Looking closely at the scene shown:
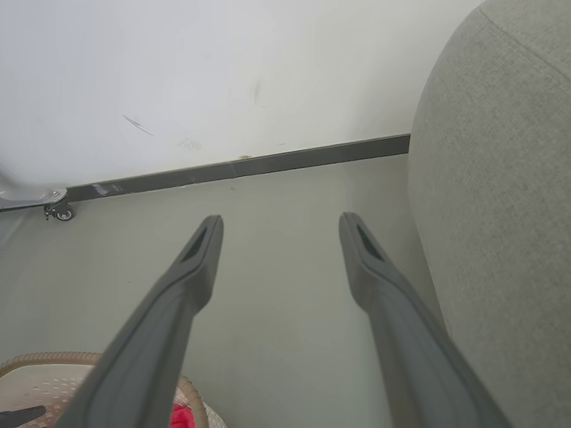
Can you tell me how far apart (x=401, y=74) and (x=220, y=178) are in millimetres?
419

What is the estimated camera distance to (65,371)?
1.022 ft

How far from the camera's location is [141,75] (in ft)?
1.646

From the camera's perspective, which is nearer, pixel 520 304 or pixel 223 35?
pixel 520 304

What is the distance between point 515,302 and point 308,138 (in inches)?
19.19

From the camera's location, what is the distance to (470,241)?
213 millimetres

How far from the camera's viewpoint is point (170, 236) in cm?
59.4

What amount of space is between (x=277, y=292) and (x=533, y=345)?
349 millimetres

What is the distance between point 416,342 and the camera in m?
0.066

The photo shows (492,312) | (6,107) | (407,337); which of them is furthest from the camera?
(6,107)

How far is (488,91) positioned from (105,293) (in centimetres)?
62.3

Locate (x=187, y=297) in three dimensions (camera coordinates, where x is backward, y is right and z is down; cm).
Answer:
(-8.0, -2.7, 2.3)

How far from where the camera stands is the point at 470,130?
8.49 inches

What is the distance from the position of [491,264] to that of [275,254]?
36.0cm

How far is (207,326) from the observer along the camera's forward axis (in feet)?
1.474

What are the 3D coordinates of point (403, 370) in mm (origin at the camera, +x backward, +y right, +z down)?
(-63, 25, 33)

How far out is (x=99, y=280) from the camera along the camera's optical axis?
0.554 meters

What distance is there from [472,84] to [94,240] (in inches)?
28.48

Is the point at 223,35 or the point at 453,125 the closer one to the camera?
the point at 453,125

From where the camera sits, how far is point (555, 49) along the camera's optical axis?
16.4cm

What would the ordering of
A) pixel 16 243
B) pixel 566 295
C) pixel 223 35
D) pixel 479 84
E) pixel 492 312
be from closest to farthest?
pixel 566 295
pixel 492 312
pixel 479 84
pixel 223 35
pixel 16 243

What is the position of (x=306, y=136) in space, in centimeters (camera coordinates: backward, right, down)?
(-59.6, 4.2, -15.7)

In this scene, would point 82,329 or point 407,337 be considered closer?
point 407,337
